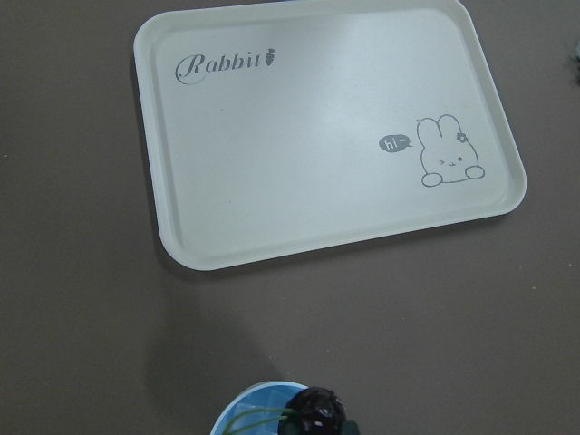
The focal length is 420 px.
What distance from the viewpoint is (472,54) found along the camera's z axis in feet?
1.301

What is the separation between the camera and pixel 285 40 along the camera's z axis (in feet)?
1.231

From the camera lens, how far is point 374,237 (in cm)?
34.0

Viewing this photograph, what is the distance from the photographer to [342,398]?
1.010 ft

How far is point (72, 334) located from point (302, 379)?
0.165 m

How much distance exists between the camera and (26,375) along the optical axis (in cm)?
28.4

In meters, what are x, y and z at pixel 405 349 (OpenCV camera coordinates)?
(0.088, 0.099, 0.323)

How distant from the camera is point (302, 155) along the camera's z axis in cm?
35.1

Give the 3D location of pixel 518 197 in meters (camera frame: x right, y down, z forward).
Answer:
(0.195, -0.019, 0.359)

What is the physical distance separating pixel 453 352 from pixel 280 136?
0.220 m

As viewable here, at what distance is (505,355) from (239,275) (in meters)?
0.218

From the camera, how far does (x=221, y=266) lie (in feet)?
1.026

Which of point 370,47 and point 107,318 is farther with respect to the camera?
point 370,47

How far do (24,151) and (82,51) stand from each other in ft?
0.316

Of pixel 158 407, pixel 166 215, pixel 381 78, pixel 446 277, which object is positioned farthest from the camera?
pixel 381 78

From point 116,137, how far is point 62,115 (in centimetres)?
4.6

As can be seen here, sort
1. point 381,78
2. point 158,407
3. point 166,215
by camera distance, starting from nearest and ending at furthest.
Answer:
1. point 158,407
2. point 166,215
3. point 381,78

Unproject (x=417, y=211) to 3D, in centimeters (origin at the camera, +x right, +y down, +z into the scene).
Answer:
(10.6, -0.7, 35.1)

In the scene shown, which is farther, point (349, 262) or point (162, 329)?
point (349, 262)

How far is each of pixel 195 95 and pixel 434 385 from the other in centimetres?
29.8

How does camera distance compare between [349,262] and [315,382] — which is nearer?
[315,382]

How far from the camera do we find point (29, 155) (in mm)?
321

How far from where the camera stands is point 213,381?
29.9 centimetres
